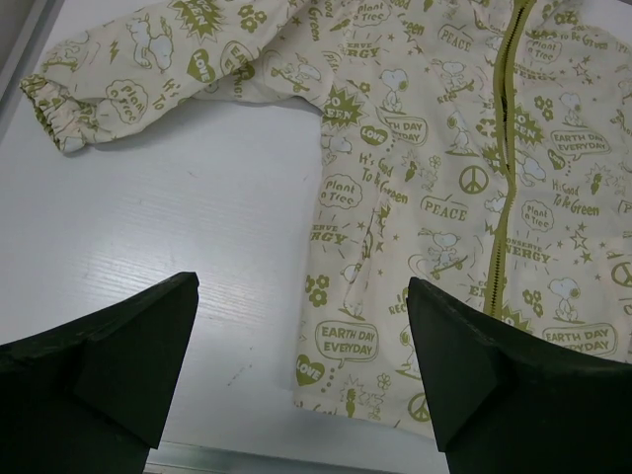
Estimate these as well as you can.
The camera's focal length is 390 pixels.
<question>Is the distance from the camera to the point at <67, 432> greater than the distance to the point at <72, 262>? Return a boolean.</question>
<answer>False</answer>
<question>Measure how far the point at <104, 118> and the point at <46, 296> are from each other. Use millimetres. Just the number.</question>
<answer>170</answer>
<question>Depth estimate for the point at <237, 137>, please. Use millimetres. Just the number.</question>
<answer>400</answer>
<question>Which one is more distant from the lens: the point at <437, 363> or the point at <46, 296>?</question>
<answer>point at <46, 296></answer>
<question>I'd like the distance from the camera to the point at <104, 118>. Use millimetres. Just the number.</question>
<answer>363</answer>
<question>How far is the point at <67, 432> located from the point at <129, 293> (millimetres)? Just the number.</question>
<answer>298</answer>
